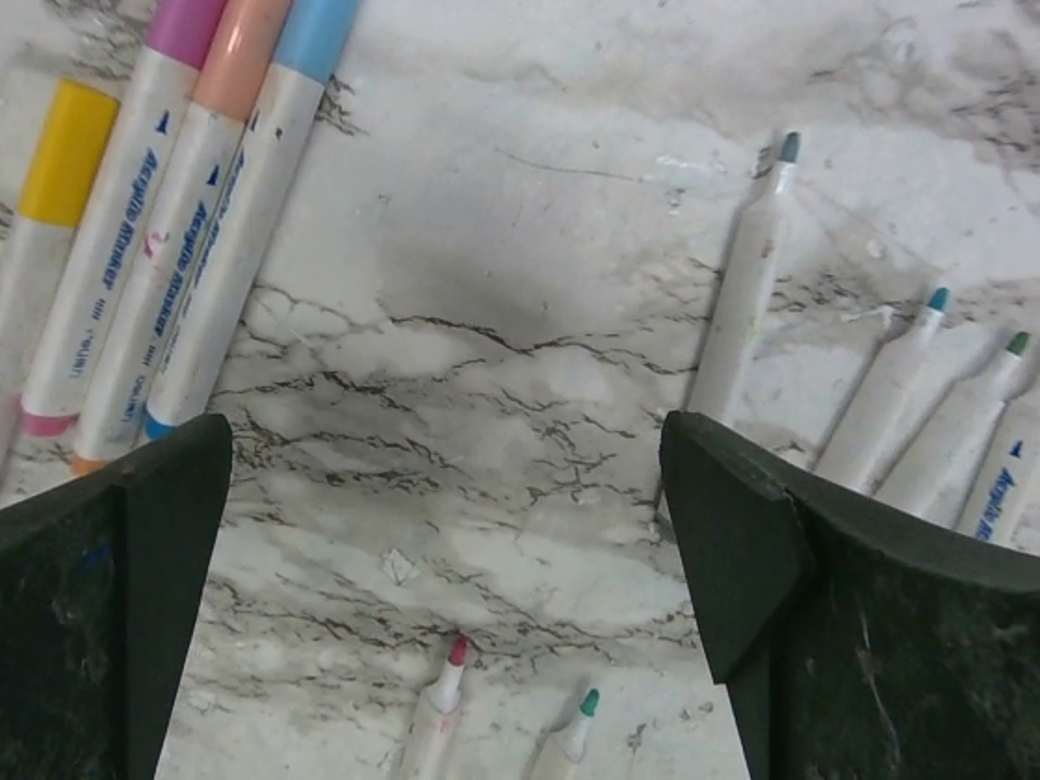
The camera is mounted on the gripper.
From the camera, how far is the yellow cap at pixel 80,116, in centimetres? 15.5
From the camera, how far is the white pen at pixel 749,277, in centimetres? 18.4
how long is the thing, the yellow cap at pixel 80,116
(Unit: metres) 0.031
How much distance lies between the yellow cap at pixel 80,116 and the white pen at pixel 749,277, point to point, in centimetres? 16.0
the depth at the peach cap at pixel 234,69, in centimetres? 15.7
